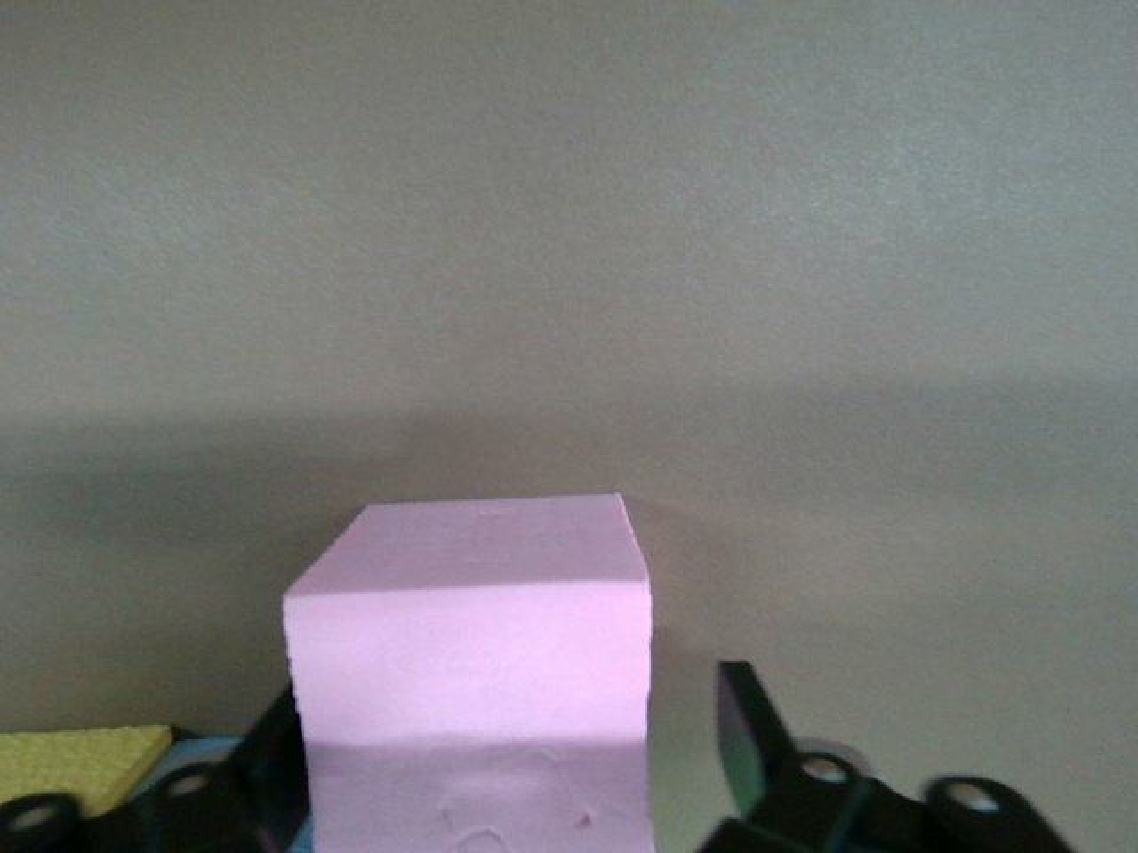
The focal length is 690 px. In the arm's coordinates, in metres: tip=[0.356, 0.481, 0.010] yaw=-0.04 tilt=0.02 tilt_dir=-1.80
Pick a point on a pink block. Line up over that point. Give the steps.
Pink block: pixel (472, 635)
Going straight down, the gripper lands at: (527, 679)
Gap right in the image ~ -0.005 m
Gap up in the image ~ 0.033 m
Image right, in the arm's axes = (cos(yaw), sin(yaw)) = (cos(-0.04), sin(-0.04)) = (0.999, -0.040)
Image up, in the arm's axes = (-sin(yaw), cos(yaw)) = (0.040, 0.999)
Move = gap right * image right + gap up * image up = -0.005 * (0.999, -0.040) + 0.033 * (0.040, 0.999) = (-0.004, 0.033) m
Goal = tip + move = (0.356, 0.481) + (-0.004, 0.033) = (0.352, 0.514) m
Distance to move = sqrt((-0.004)**2 + 0.033**2) = 0.033 m
Lined up before moving (within 0.02 m)? 0.033 >= 0.02, so no
